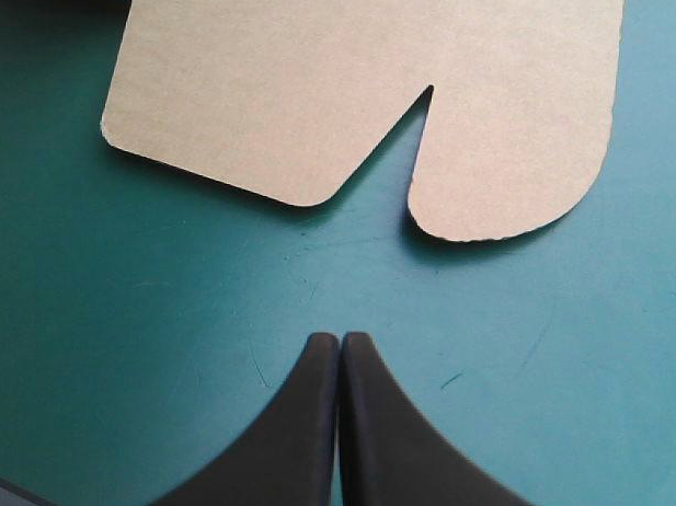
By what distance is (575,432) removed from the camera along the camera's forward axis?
0.738ft

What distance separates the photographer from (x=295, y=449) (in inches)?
2.97

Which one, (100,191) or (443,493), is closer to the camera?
(443,493)

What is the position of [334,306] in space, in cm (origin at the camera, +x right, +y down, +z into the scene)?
(-0.1, 2.4, 24.5)

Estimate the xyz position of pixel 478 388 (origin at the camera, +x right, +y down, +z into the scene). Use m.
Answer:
(0.059, 0.056, 0.231)

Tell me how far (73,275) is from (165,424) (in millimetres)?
81

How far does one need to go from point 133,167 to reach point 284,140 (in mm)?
77

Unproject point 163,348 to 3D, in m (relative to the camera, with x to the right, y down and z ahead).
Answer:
(-0.075, 0.041, 0.235)

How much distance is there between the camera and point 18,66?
0.29m

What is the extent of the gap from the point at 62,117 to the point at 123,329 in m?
0.12

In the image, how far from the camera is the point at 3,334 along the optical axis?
0.23 metres

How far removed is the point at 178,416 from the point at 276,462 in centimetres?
16.7

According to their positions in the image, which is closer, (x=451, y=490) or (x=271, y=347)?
(x=451, y=490)

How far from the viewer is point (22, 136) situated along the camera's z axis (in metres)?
0.28

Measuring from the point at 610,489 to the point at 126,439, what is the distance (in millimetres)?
191

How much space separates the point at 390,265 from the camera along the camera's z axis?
0.831ft

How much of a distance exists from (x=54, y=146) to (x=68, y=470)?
156 mm

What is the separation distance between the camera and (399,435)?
80 mm

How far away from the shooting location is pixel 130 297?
24.4 centimetres

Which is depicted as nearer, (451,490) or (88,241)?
(451,490)

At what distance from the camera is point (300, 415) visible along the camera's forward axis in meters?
0.09
